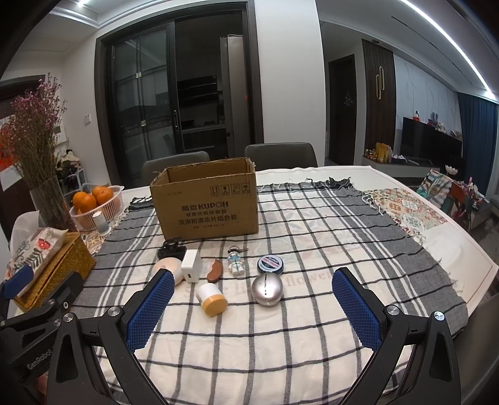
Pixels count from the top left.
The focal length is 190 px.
Query: Which of the silver egg at pixel 267,287 or the brown cardboard box at pixel 210,198 could be photographed in full against the smaller backdrop?
Result: The silver egg
Query: Standing equally far from each, which of the silver egg at pixel 267,287 or the brown cardboard box at pixel 210,198 would call for the longer focal length to fill the shot?
Result: The silver egg
